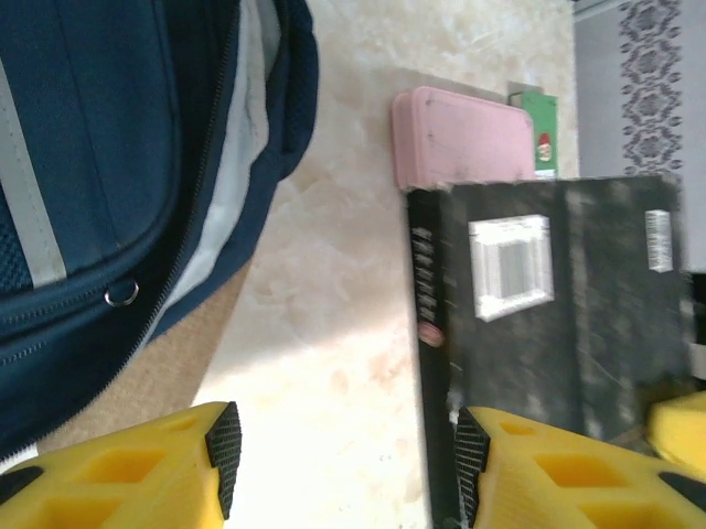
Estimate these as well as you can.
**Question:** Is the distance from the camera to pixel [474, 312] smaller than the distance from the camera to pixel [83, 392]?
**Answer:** yes

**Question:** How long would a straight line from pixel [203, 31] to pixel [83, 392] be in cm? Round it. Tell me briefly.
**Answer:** Looks like 16cm.

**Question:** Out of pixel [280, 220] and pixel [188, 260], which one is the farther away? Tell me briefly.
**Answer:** Probably pixel [280, 220].

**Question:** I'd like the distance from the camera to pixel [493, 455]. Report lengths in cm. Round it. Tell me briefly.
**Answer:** Estimated at 7cm.

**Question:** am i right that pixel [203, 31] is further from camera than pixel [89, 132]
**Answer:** yes

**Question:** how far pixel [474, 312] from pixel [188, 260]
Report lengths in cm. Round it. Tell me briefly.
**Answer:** Around 10cm.

